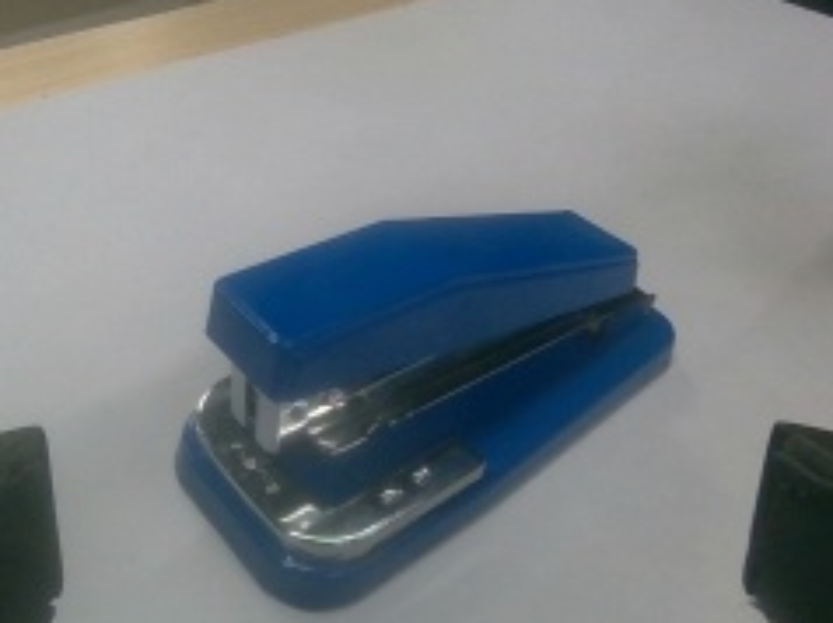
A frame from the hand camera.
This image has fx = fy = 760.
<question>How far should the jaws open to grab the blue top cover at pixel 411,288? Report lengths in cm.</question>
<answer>About 2.7 cm, judging by the image.</answer>
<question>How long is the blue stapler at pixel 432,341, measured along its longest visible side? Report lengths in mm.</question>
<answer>Around 114 mm long.</answer>
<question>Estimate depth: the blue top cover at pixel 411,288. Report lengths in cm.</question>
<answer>Roughly 13.9 cm from the viewpoint.</answer>
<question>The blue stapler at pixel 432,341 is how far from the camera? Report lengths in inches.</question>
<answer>Close to 5.8 in.</answer>
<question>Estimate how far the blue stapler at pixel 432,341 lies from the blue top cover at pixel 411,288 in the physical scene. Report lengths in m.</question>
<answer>That's roughly 0.013 m.</answer>
